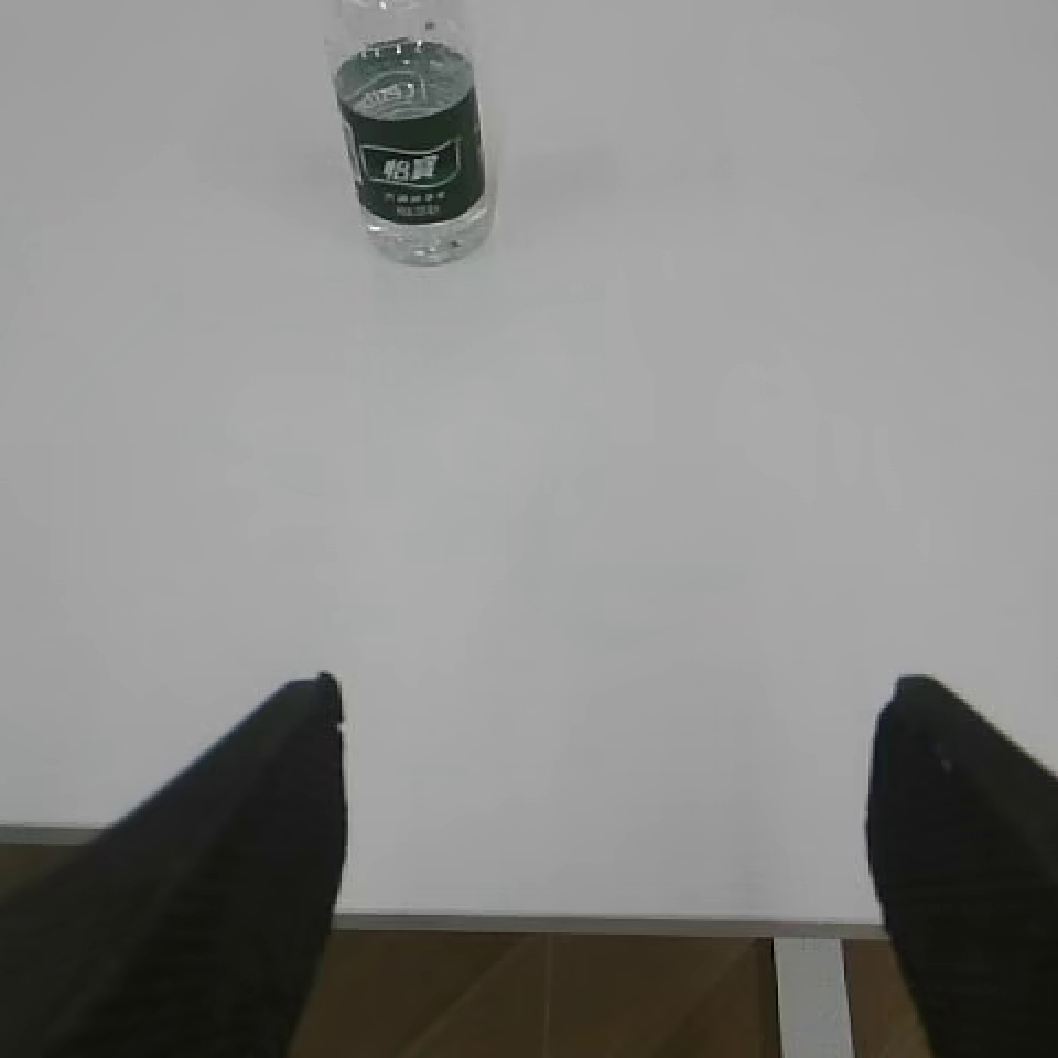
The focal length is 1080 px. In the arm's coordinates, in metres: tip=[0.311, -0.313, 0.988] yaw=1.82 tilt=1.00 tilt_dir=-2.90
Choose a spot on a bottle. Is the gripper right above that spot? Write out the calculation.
Bottle: pixel (413, 144)
Where the gripper would land: (579, 1013)
Offset right in the picture ≈ -0.070 m
Offset up in the picture ≈ 0.334 m
Picture right, in the arm's axes = (cos(yaw), sin(yaw)) = (cos(1.82), sin(1.82)) = (-0.247, 0.969)
Picture up, in the arm's axes = (-sin(yaw), cos(yaw)) = (-0.969, -0.247)
Move = offset right × picture right + offset up × picture up = -0.070 × (-0.247, 0.969) + 0.334 × (-0.969, -0.247) = (-0.306, -0.150) m
Target = tip + move = (0.311, -0.313) + (-0.306, -0.150) = (0.005, -0.463) m
Distance to move = √((-0.306)² + (-0.150)²) = 0.341 m
Lined up (within 0.02 m)? 0.341 ≥ 0.02, so no
